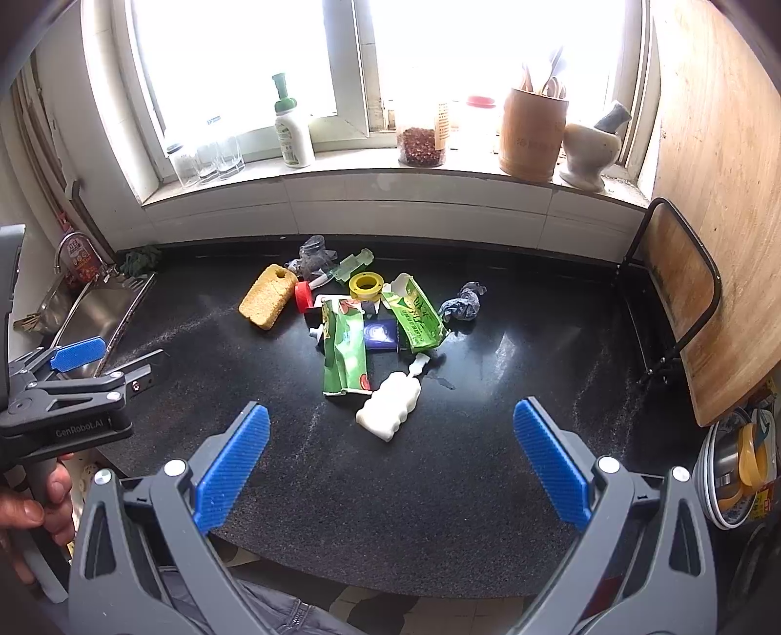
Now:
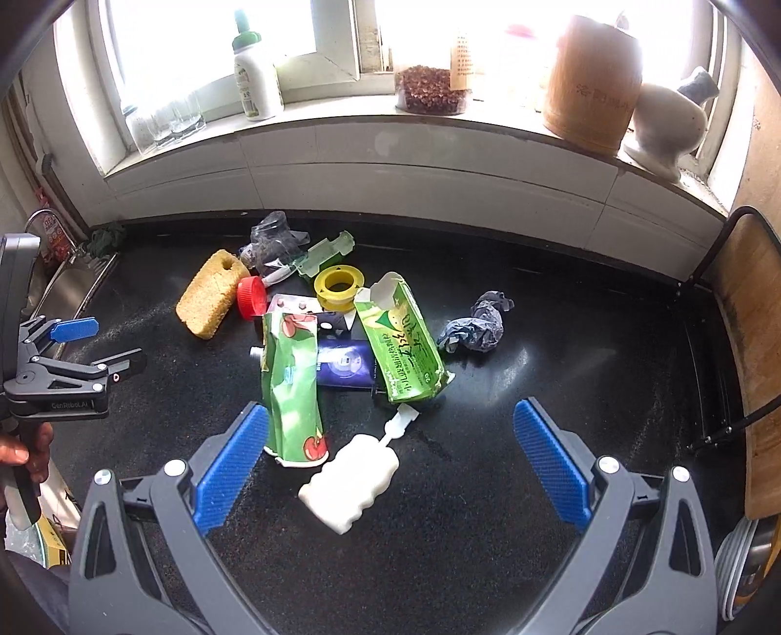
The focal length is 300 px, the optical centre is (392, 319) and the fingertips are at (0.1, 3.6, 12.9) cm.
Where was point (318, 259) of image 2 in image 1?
[348, 269]
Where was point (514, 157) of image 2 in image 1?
[479, 191]
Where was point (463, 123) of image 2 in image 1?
[443, 172]
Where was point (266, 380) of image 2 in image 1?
[329, 343]
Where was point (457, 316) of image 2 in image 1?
[448, 298]
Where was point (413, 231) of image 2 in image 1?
[414, 246]
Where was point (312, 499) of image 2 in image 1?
[366, 418]
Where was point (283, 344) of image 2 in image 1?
[341, 317]
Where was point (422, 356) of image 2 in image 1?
[429, 321]
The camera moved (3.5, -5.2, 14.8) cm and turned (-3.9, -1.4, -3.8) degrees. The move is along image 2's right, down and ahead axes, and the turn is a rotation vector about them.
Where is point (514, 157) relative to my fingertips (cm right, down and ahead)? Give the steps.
Same point in image 1: (479, 191)
Lens distortion: too large to triangulate
Depth ≈ 25.3 cm
Right of the camera ≈ 12.3 cm
Down from the camera ≈ -16.5 cm
From the fingertips = (right, down, depth) - fingertips = (12.3, -16.5, 25.3) - (0.1, 3.6, 12.9) = (12.2, -20.1, 12.4) cm
If I closed now, would that point be between the fingertips? no
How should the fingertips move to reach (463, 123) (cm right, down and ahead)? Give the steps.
Same point in image 1: (443, 172)
Lens distortion: too large to triangulate
Depth ≈ 24.0 cm
Right of the camera ≈ 6.9 cm
Down from the camera ≈ -19.0 cm
From the fingertips = (right, down, depth) - fingertips = (6.9, -19.0, 24.0) - (0.1, 3.6, 12.9) = (6.8, -22.6, 11.1) cm
If I closed now, would that point be between the fingertips? no
